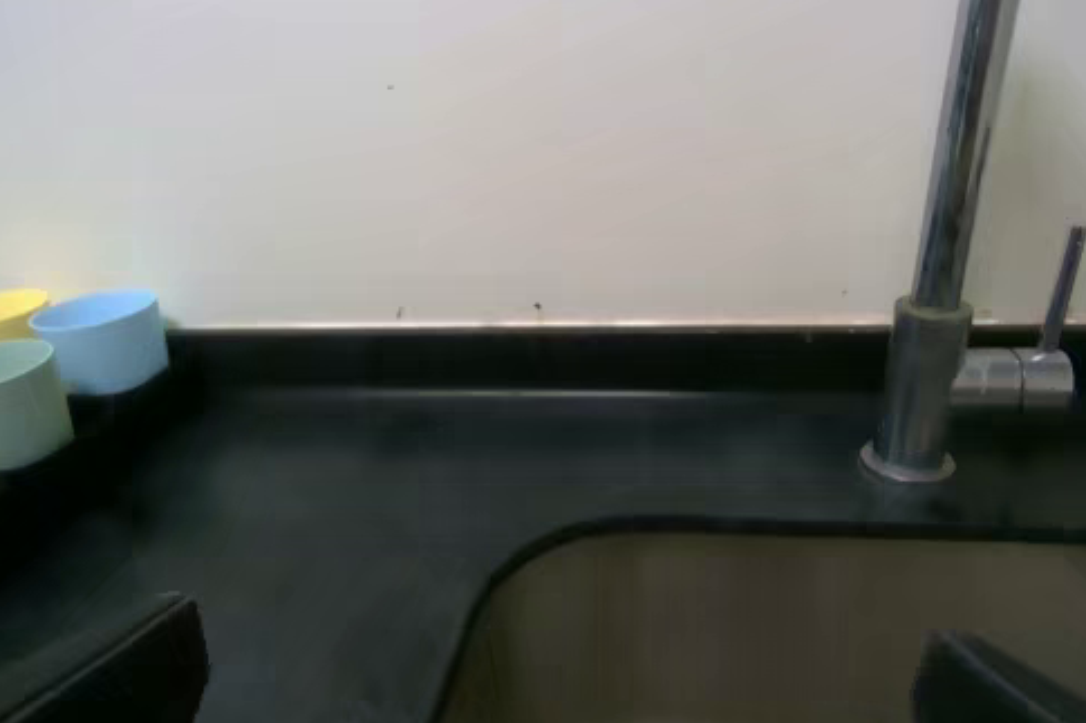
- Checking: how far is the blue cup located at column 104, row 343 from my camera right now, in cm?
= 46.8
